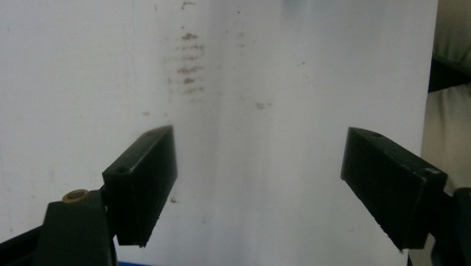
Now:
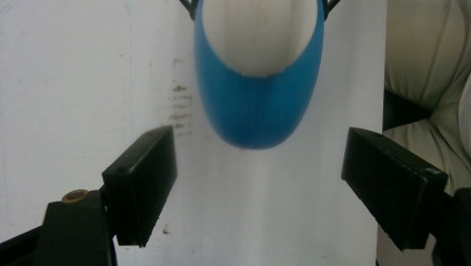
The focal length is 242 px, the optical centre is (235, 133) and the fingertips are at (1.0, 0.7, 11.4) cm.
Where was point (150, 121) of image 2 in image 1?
[155, 77]
